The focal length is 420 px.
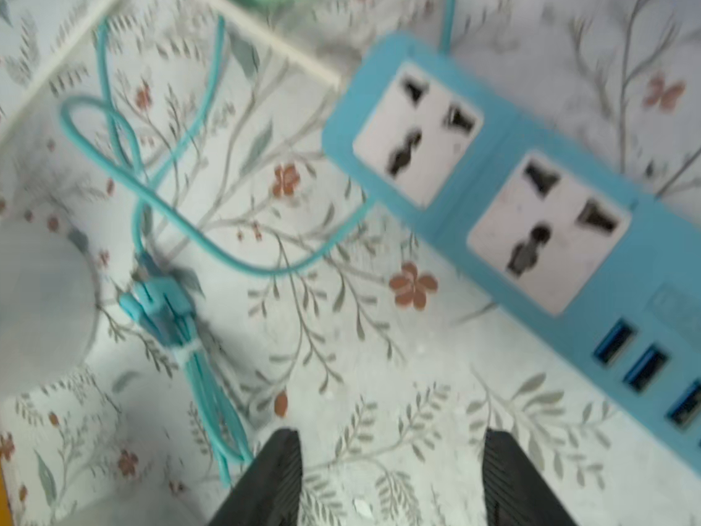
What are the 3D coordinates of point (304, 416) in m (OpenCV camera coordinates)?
(-0.019, 0.062, 0.194)

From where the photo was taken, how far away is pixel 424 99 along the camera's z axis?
0.436ft

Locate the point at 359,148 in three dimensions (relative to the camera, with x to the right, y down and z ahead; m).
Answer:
(0.004, -0.039, 0.144)

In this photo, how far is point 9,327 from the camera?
0.695ft

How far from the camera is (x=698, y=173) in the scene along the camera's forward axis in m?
0.125

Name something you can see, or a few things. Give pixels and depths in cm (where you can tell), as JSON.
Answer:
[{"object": "teal cable", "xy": [173, 212]}, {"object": "blue power strip", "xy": [573, 254], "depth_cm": 11.6}]

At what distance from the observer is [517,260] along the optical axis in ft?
0.405

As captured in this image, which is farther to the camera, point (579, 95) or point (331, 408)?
point (331, 408)

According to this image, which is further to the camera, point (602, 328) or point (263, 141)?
point (263, 141)

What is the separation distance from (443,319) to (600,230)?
0.070 metres

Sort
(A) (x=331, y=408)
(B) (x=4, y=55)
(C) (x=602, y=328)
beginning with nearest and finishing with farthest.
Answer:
(C) (x=602, y=328), (A) (x=331, y=408), (B) (x=4, y=55)

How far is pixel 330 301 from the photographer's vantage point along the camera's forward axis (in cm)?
18.8

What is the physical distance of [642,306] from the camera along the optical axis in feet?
0.359

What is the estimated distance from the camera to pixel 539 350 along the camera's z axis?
150mm

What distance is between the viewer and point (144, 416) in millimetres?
238

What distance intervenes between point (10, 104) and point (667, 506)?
0.408 metres

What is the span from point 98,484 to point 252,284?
14.5 cm

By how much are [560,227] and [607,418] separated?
7.0 cm
